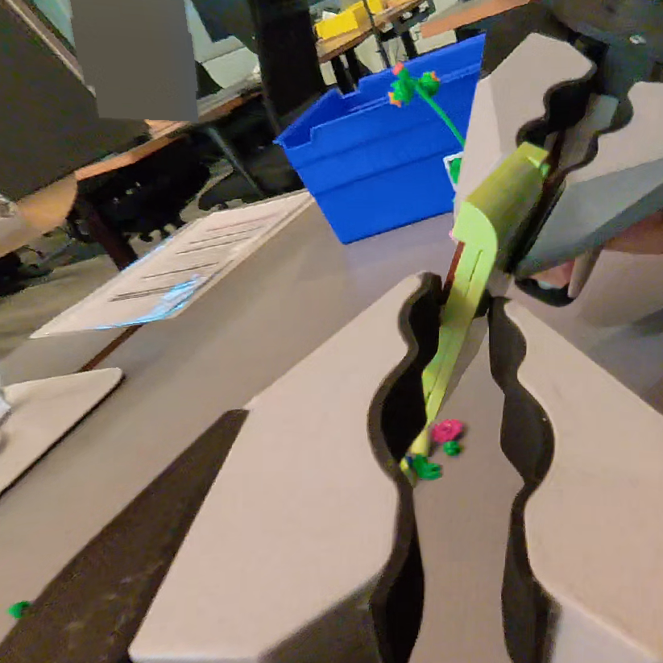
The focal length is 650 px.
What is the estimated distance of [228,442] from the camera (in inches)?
3.77

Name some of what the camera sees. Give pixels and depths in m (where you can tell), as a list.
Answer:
- green stemmed brick flower (423,90)
- printed sheet (194,271): 0.718 m
- flat lime-green brick panel (482,246): 0.127 m
- blue bin (379,155): 0.536 m

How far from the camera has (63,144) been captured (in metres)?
0.502

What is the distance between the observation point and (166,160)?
277.6cm

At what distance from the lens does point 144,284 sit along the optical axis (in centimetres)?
75.0

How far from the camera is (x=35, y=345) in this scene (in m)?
0.714

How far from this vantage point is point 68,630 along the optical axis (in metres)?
0.073

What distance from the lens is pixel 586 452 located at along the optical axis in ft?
0.273

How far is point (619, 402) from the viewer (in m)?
0.091
